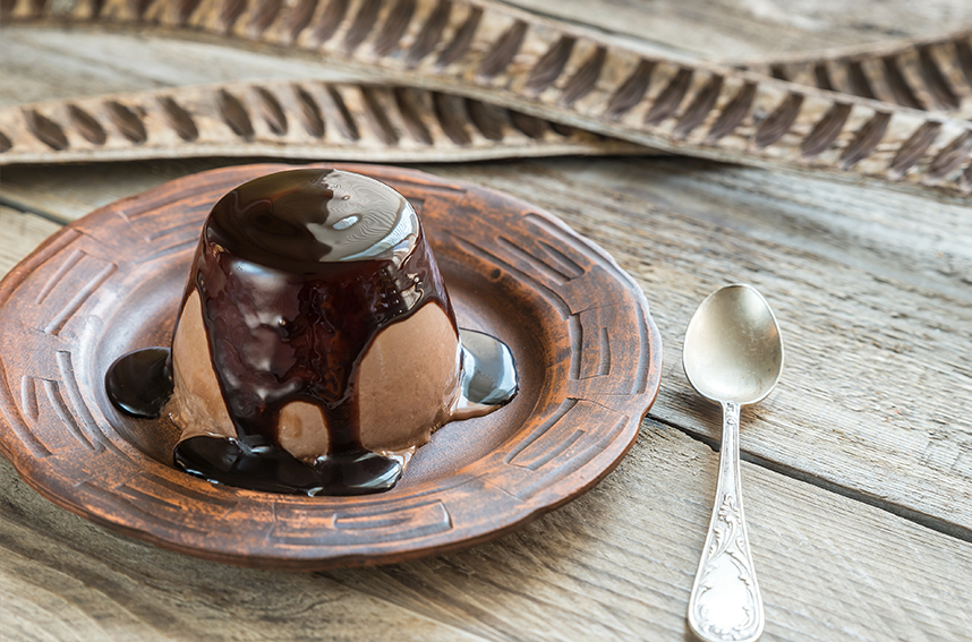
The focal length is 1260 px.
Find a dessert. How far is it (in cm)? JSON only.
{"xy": [313, 342], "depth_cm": 29.5}
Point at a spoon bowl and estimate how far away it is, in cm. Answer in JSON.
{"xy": [733, 347], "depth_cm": 34.1}
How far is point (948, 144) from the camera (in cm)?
39.9
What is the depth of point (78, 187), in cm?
41.1
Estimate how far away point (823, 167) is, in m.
0.402
